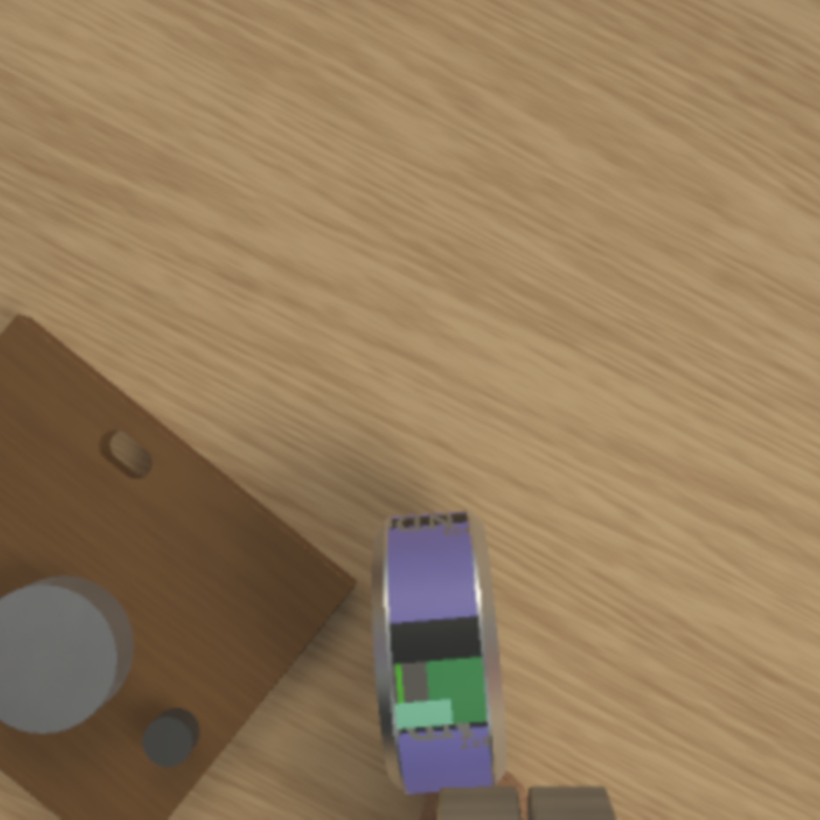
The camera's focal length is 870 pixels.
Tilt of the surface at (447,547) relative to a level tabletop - 56 degrees
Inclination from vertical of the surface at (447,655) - 79 degrees
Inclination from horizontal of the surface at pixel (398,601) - 32 degrees
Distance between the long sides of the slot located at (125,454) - 12 mm
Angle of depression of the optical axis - 88 degrees
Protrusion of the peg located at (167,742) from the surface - 10 mm
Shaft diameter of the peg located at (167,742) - 17 mm
